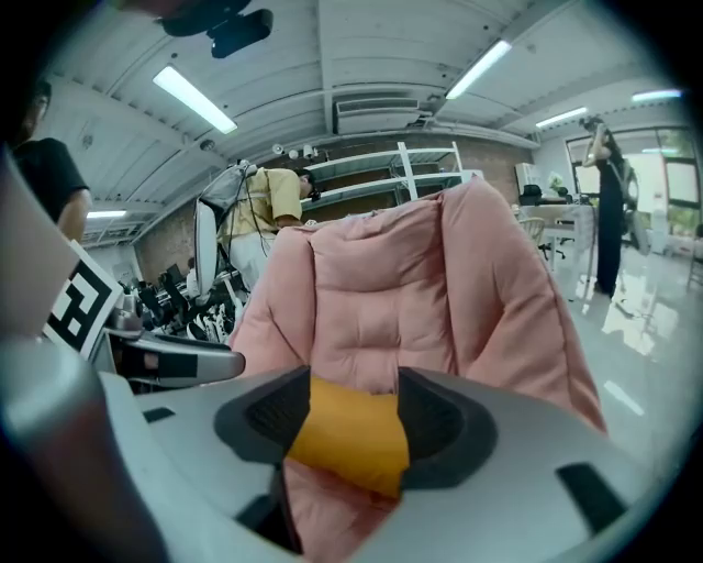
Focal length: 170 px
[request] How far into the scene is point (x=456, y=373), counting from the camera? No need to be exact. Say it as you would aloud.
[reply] Twenty-seven centimetres
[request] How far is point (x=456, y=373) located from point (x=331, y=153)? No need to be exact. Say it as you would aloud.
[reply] Three hundred thirty-two centimetres
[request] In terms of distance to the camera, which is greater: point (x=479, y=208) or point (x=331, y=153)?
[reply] Point (x=331, y=153)
